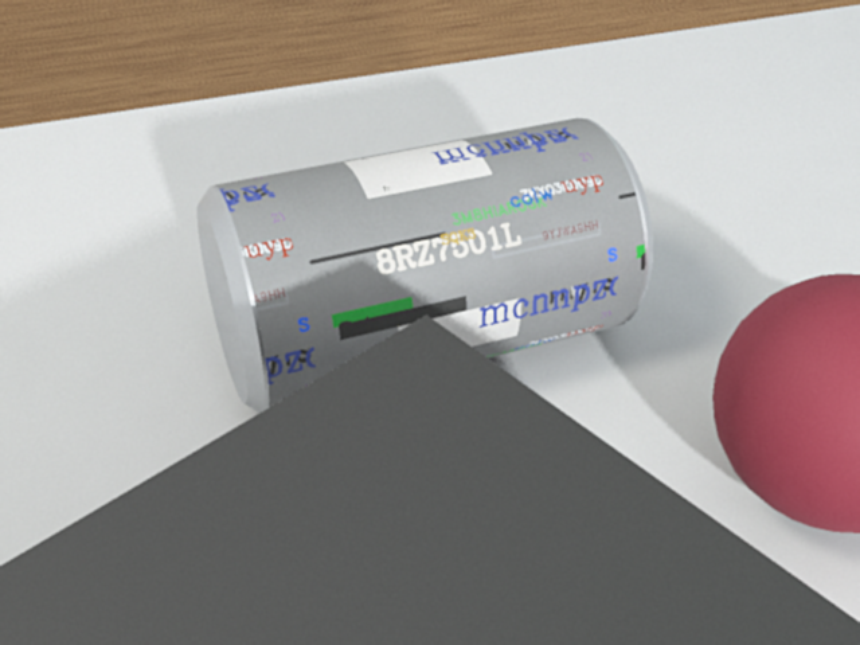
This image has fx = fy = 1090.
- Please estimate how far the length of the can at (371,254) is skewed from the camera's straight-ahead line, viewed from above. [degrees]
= 68
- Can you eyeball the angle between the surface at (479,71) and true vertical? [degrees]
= 90
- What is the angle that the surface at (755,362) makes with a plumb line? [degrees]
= 29
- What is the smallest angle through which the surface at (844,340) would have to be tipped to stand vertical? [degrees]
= 66
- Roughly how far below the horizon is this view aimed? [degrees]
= 41
